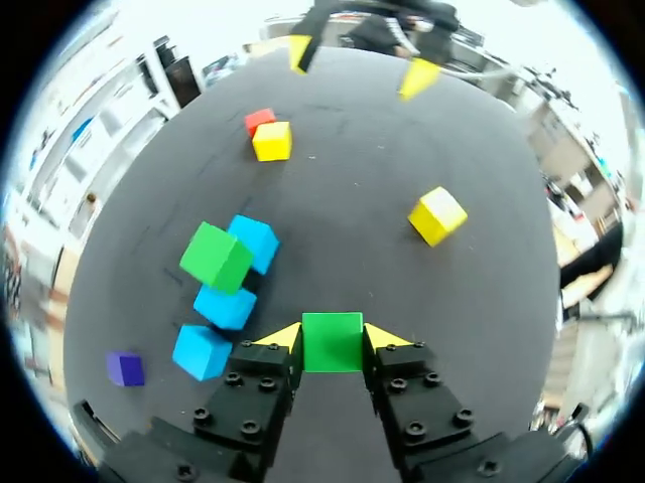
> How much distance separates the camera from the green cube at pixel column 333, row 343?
95 millimetres.
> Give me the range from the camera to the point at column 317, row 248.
167 millimetres.
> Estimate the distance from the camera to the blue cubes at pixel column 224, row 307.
120 millimetres.
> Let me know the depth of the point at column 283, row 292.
154 millimetres.
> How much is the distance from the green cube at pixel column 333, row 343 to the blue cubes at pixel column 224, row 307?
74 millimetres.
